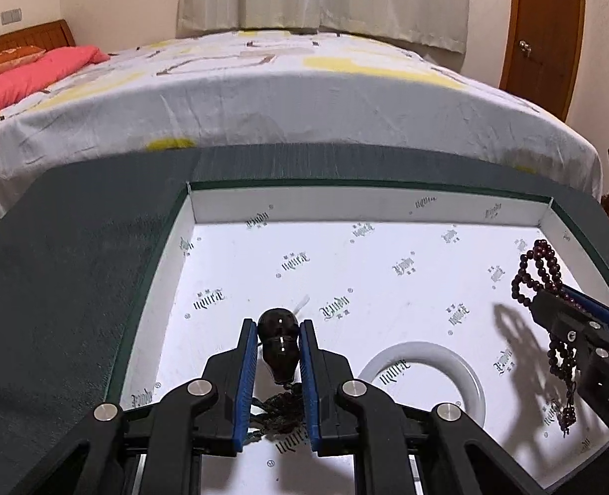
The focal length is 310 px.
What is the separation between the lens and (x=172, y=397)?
0.224ft

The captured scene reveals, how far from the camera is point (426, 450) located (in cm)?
6.3

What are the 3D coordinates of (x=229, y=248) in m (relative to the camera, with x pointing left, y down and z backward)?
(0.049, 0.001, -0.200)

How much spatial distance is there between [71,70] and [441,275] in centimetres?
143.7

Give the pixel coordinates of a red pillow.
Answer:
[15,82]

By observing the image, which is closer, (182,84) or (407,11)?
(182,84)

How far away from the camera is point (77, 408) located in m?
0.11

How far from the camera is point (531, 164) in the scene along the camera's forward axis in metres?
0.41

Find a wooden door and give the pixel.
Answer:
(543, 12)

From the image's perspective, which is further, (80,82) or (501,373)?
(80,82)

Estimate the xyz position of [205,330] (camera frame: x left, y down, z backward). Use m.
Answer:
(0.052, 0.044, -0.153)

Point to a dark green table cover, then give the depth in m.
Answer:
[30, 281], 0.163 m

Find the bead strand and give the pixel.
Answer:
(538, 271)

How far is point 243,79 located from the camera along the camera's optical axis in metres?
0.36

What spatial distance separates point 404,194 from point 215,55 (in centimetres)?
61.7

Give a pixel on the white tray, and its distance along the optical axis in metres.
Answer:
[229, 212], 0.214 metres

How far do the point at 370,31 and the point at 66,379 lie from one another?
1810 millimetres

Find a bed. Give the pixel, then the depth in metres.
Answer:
(279, 97), 0.368 metres

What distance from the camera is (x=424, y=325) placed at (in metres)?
0.16

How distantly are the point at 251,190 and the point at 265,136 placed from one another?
0.21m

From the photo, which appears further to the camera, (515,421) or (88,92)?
(88,92)

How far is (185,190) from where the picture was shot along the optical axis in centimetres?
19.6

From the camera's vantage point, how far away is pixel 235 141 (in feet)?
1.27
